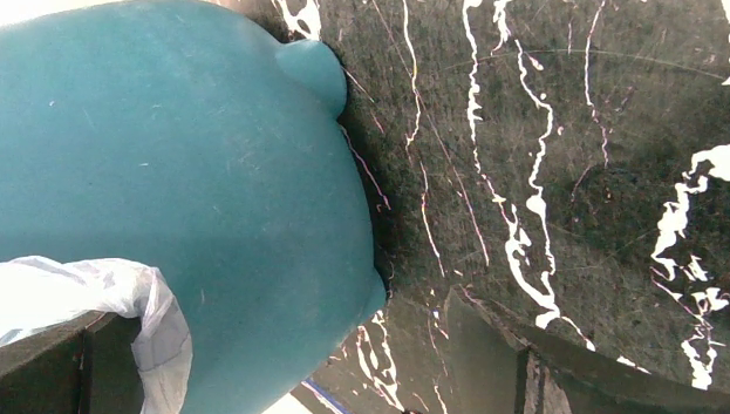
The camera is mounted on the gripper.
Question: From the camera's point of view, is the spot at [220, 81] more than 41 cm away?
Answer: no

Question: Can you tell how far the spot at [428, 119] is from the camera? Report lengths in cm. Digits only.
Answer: 19.1

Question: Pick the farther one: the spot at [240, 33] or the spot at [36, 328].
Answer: spot at [240, 33]

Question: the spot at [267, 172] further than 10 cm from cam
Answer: yes

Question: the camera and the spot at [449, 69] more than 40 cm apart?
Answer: no

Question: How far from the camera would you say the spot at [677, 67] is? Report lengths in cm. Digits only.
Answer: 12.2

